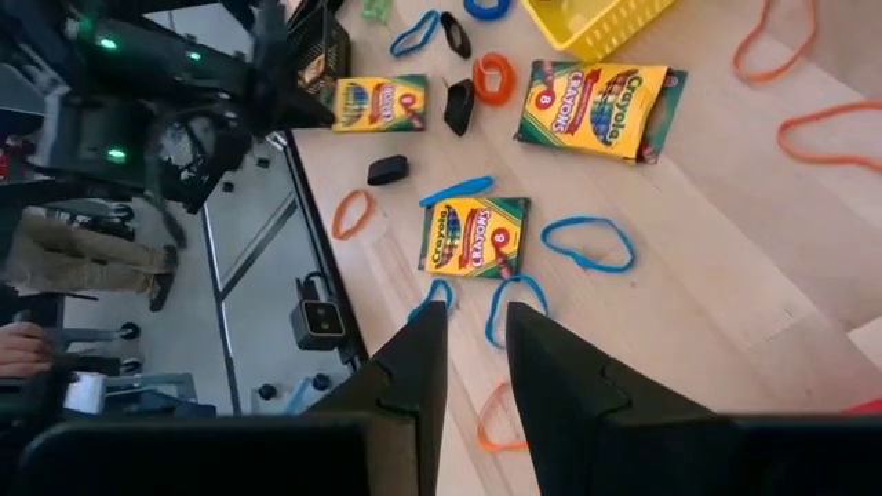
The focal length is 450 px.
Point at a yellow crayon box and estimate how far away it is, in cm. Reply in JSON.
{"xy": [378, 102], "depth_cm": 50.1}
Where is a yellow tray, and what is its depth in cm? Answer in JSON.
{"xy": [589, 29], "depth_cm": 31.3}
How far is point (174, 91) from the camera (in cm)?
33.2
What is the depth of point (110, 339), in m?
3.13
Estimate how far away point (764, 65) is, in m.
0.29
